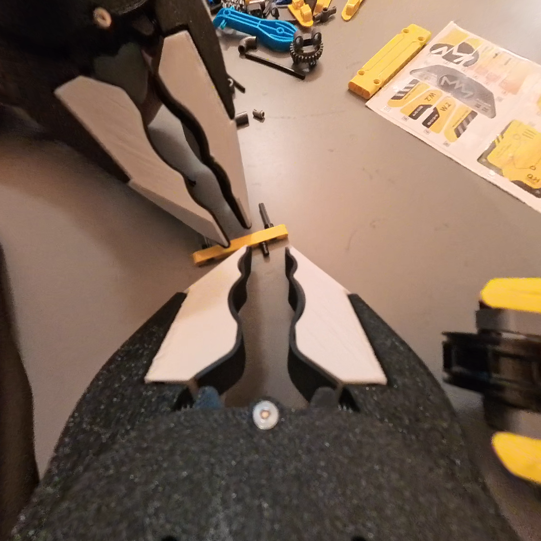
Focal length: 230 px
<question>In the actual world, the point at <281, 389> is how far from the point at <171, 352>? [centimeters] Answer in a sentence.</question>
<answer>The point at <281, 389> and the point at <171, 352> sit about 9.7 cm from each other.</answer>
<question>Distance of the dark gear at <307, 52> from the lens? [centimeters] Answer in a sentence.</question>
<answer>The dark gear at <307, 52> lies at roughly 19.8 cm from the camera.</answer>
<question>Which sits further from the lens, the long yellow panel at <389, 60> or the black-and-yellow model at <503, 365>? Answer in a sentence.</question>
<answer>Between the black-and-yellow model at <503, 365> and the long yellow panel at <389, 60>, the greater distance from the camera belongs to the long yellow panel.</answer>
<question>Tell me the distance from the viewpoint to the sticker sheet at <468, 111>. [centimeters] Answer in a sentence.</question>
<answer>From the look of it, the sticker sheet at <468, 111> is 19.0 cm from the camera.</answer>
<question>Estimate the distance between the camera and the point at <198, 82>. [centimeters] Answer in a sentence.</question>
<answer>The distance from the camera to the point at <198, 82> is 11.6 cm.</answer>
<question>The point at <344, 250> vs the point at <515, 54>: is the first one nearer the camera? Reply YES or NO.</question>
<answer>YES</answer>
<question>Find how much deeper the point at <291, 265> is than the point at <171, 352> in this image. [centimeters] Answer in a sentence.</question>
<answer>The additional distance from the camera to the point at <291, 265>, beyond the point at <171, 352>, is 5.5 cm.</answer>
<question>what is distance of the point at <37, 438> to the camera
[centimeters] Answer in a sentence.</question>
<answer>The estimated depth of the point at <37, 438> from the camera is 14.4 cm.</answer>
